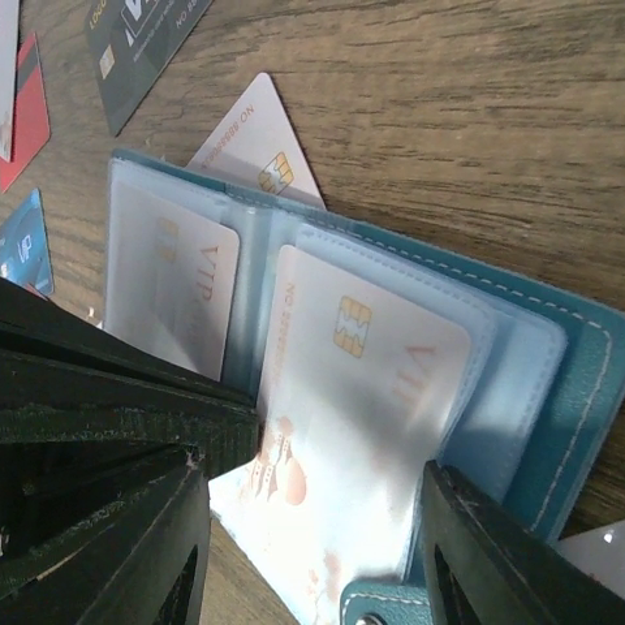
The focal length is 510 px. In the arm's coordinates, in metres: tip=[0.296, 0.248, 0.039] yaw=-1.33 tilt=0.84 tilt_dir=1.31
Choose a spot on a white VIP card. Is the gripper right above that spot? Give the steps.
White VIP card: at (251, 150)
Going straight down, the gripper lands at: (367, 473)
Offset right in the image: about -0.044 m
Offset up in the image: about 0.075 m
Image right, in the arm's axes = (cos(yaw), sin(yaw)) = (cos(-1.33), sin(-1.33)) = (0.238, -0.971)
Image up, in the arm's axes = (-sin(yaw), cos(yaw)) = (0.971, 0.238)
Move = offset right * image right + offset up * image up = -0.044 * (0.238, -0.971) + 0.075 * (0.971, 0.238) = (0.062, 0.061) m
Target = tip + move = (0.296, 0.248) + (0.062, 0.061) = (0.358, 0.309) m
Length of the move = sqrt(0.062^2 + 0.061^2) = 0.087 m
Lined up (within 0.02 m)? 0.087 >= 0.02, so no
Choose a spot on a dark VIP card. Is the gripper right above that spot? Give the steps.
Dark VIP card: at (136, 35)
Going straight down, the gripper lands at: (367, 473)
Offset right in the image: about -0.106 m
Offset up in the image: about 0.125 m
Image right, in the arm's axes = (cos(yaw), sin(yaw)) = (cos(-1.33), sin(-1.33)) = (0.238, -0.971)
Image up, in the arm's axes = (-sin(yaw), cos(yaw)) = (0.971, 0.238)
Move = offset right * image right + offset up * image up = -0.106 * (0.238, -0.971) + 0.125 * (0.971, 0.238) = (0.096, 0.133) m
Target = tip + move = (0.296, 0.248) + (0.096, 0.133) = (0.392, 0.381) m
Length of the move = sqrt(0.096^2 + 0.133^2) = 0.164 m
Lined up (within 0.02 m)? 0.164 >= 0.02, so no
